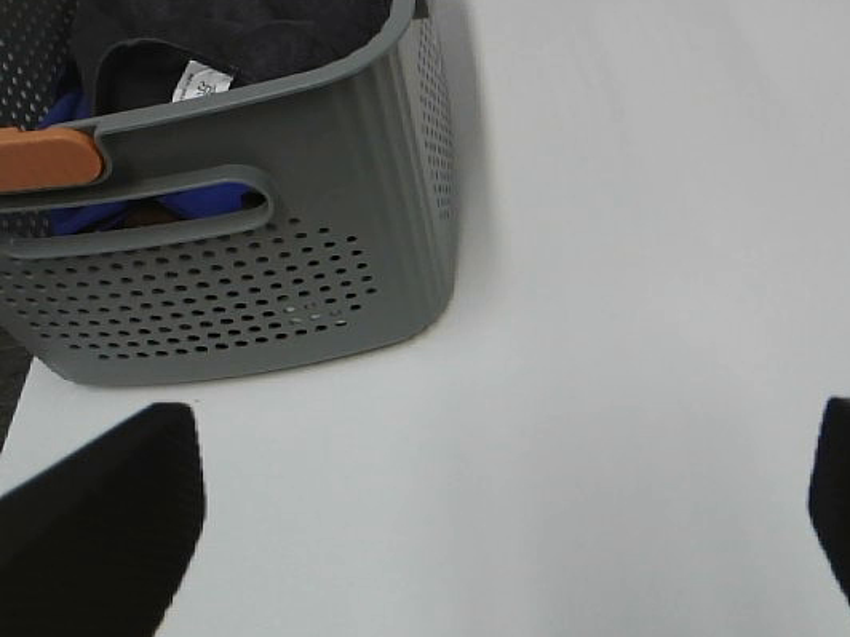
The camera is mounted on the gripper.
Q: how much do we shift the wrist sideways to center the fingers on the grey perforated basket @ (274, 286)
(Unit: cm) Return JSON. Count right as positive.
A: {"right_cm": -10.9}
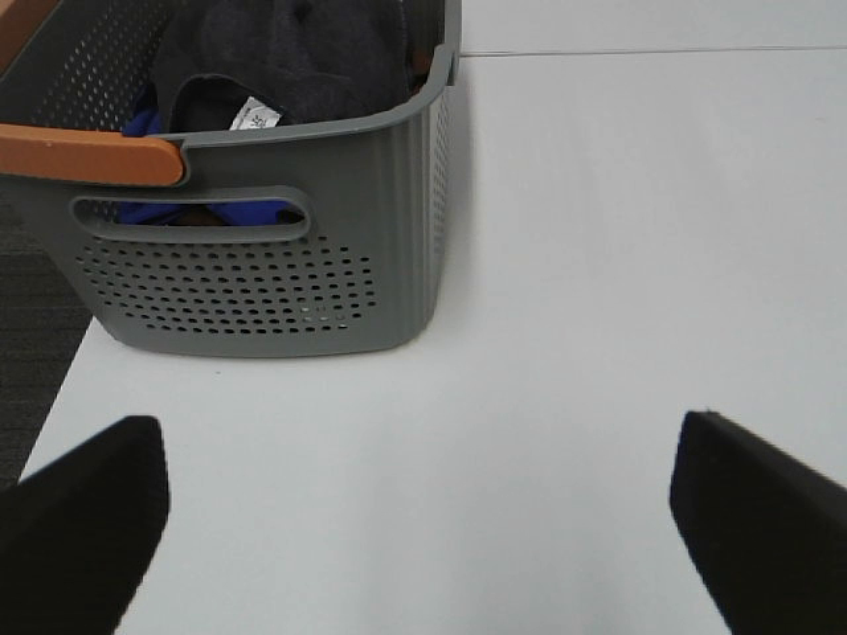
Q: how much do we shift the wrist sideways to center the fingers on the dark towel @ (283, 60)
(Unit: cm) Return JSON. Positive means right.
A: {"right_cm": -9.9}
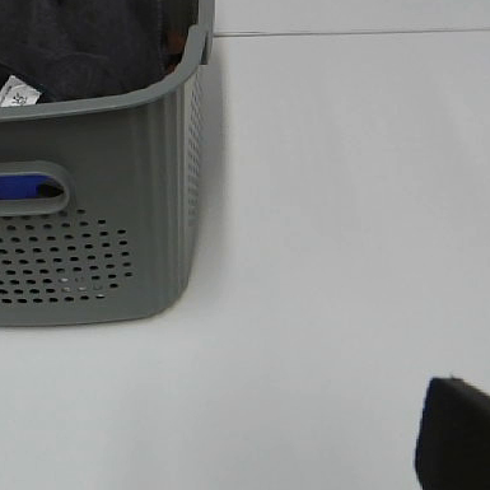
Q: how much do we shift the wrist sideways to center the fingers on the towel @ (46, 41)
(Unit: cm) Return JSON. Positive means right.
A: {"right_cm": -9.7}
